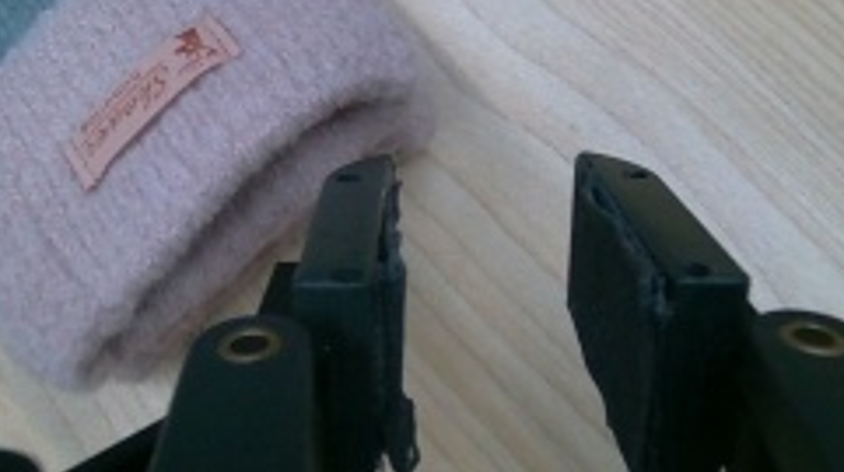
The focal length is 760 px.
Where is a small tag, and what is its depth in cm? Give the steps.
Location: (201, 50)
Edge pixels: (74, 164), (223, 27)
Apparent size = √((223 - 74)² + (164 - 27)²) = 202 px
Physical size ≈ 3.1 cm
Depth = focal length · physical size / apparent size = 760 · 3.1 / 202 = 11.7 cm
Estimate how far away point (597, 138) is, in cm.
15.4
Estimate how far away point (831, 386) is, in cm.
6.3
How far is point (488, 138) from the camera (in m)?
0.154
